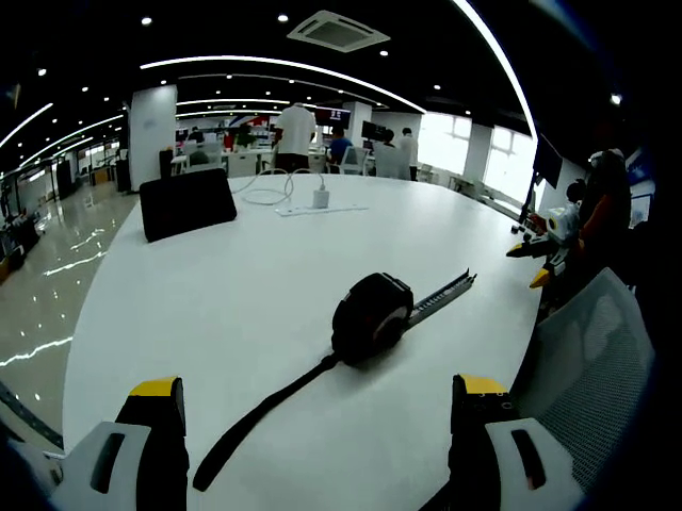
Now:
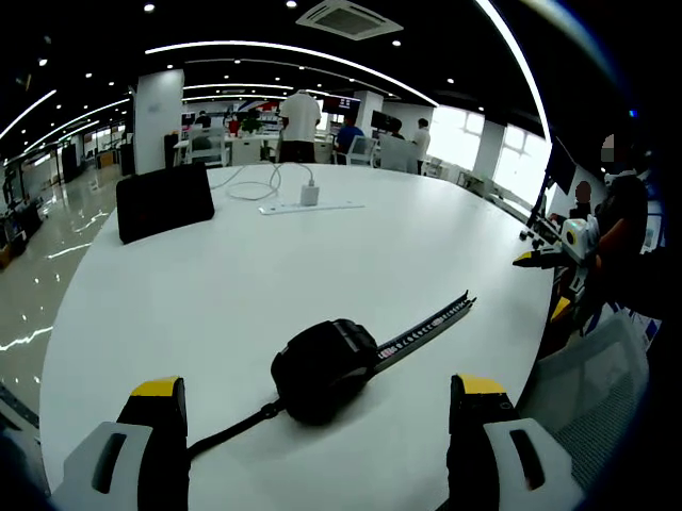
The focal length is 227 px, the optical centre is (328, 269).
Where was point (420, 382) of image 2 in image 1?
[441, 338]
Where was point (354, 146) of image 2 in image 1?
[346, 156]
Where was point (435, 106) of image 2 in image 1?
[423, 113]
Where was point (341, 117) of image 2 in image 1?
[330, 129]
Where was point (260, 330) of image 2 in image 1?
[302, 304]
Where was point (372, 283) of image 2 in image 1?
[388, 267]
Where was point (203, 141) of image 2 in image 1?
[199, 155]
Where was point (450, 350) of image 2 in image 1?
[460, 316]
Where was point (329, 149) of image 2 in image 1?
[323, 161]
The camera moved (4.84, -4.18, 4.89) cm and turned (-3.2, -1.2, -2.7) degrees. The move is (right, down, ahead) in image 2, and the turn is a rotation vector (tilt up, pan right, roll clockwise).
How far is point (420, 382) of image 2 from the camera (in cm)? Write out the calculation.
In image 1: (441, 338)
Lens distortion: too large to triangulate
Estimated depth ≈ 21.4 cm
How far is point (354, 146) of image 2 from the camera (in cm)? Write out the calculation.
In image 1: (346, 156)
Lens distortion: too large to triangulate
Estimated depth ≈ 269.5 cm
